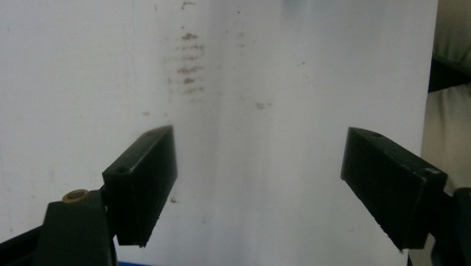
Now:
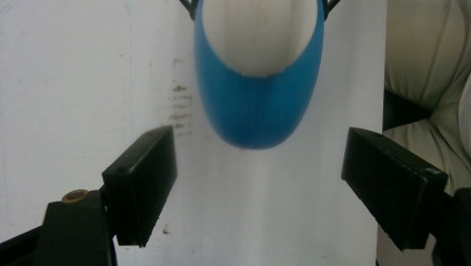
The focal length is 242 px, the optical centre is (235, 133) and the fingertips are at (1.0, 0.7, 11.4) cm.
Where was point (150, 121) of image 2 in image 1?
[155, 77]
